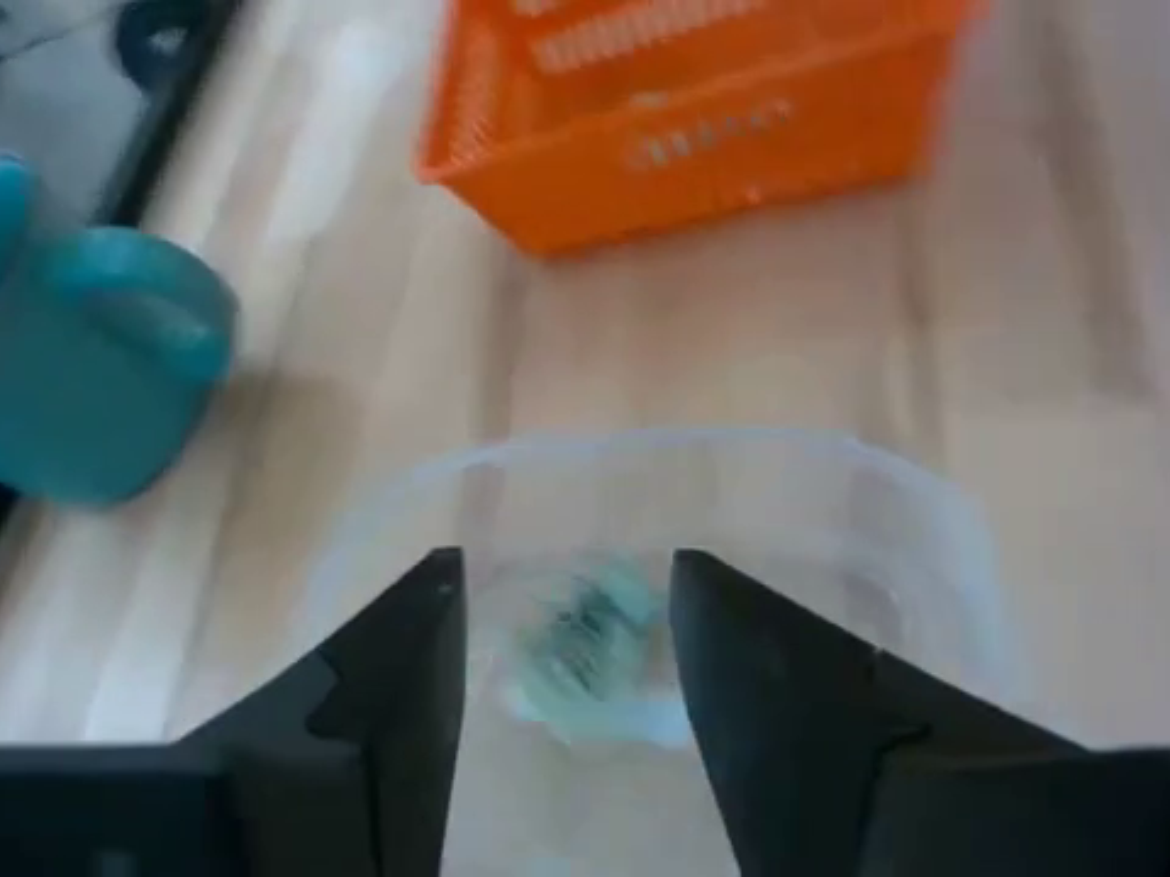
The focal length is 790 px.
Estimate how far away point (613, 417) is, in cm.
23.4
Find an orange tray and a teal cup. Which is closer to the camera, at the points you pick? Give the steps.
Orange tray: at (688, 110), depth ≈ 20.4 cm
Teal cup: at (32, 354), depth ≈ 25.7 cm
Compare the depths: 20.4 < 25.7
Closer: orange tray
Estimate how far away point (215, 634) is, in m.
0.262
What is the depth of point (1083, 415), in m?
0.179
